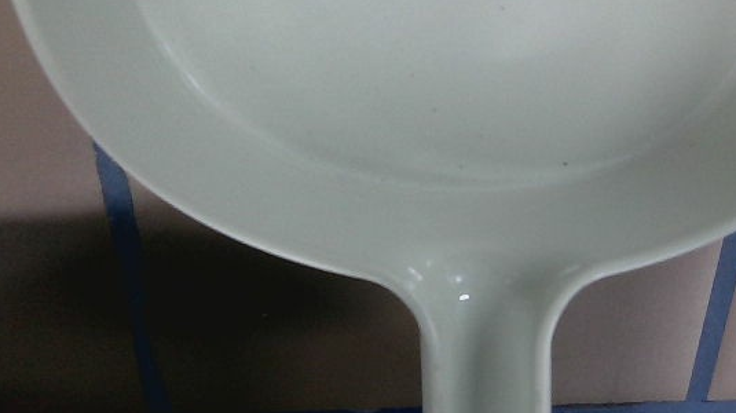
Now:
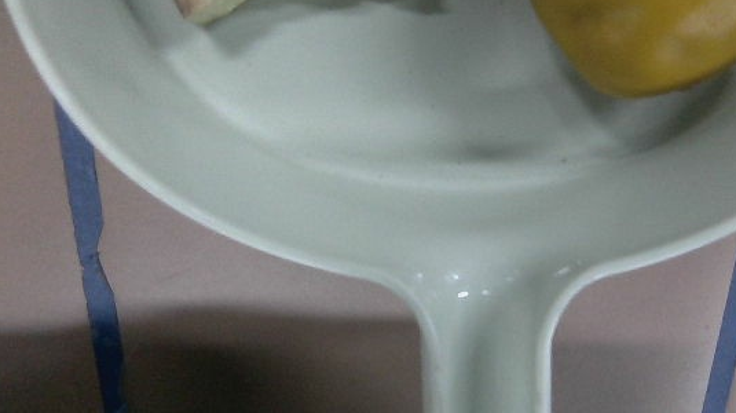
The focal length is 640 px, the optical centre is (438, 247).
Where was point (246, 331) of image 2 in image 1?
hidden
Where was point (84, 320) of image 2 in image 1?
[99, 205]
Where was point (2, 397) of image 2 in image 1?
[24, 284]
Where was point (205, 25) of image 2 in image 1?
out of view
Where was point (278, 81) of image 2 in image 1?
out of view
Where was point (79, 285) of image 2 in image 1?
[92, 171]
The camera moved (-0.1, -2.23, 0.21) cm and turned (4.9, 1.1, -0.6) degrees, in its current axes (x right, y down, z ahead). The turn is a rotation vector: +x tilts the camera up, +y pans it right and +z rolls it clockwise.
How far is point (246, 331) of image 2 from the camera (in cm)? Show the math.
Match in image 1: hidden, so can't triangulate
Depth ≈ 23.7 cm
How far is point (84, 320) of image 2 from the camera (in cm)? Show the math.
Match in image 1: (99, 205)
Lens distortion: small
With the camera's turn undone = (99, 205) rotated by (-4.9, -1.1, 0.6) degrees = (84, 256)
Parallax in y = 256 - 320 = -64 px
Pixels from centre = 256 - 247 = 9 px
Depth = (focal length × move down - pixels from centre × move ahead) / parallax = (640 × (-2.23) - 9 × 0.21) / (-64) = (-1427.2 - 1.89) / (-64) = -1429.09 / (-64) = 22.3 cm
